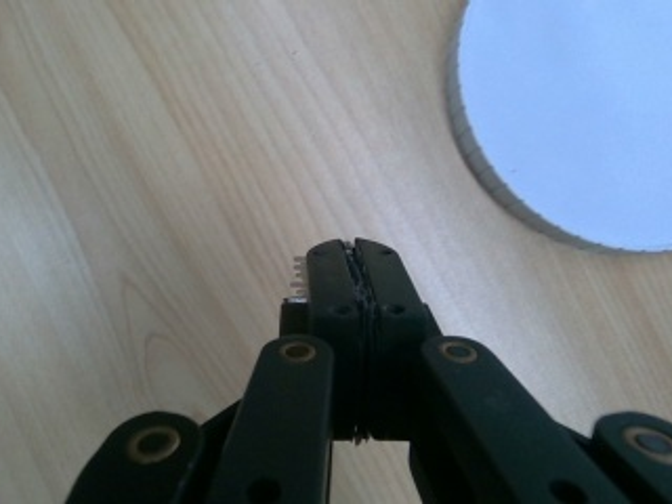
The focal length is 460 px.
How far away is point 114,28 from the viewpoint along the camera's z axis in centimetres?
21.9

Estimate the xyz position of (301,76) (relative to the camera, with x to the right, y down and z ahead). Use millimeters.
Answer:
(-17, -86, 222)

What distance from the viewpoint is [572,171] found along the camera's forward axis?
0.704 ft

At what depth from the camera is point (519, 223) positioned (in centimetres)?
22.4

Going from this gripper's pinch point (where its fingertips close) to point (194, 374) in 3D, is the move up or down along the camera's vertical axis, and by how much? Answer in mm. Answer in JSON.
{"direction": "down", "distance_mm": 51}

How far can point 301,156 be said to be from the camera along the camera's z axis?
22.0 cm

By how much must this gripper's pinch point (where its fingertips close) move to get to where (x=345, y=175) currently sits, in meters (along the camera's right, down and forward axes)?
(0.002, -0.043, 0.107)

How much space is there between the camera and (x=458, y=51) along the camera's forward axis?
21.5 centimetres

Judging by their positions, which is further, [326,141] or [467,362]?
[326,141]

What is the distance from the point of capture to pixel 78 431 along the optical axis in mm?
206

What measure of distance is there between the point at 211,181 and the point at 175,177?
0.017 m

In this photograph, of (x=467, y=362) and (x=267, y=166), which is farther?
(x=267, y=166)

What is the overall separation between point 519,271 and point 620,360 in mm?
63

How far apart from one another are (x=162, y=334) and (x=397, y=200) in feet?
0.422

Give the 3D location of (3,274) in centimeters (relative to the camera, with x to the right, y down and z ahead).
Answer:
(-16.0, 1.1, 20.9)

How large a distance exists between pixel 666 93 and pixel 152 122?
0.244 metres

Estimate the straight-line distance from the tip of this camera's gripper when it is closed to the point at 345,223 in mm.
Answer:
108

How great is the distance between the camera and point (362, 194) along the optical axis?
220mm

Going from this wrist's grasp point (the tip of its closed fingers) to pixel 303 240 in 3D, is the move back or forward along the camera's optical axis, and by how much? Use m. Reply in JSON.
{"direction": "forward", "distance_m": 0.105}

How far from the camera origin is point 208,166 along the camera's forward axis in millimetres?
217

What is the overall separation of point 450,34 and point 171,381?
0.215 meters

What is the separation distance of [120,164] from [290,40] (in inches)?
4.05

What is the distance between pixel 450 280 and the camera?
0.220m

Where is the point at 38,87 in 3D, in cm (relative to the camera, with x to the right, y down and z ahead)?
(-14.6, -8.1, 21.5)
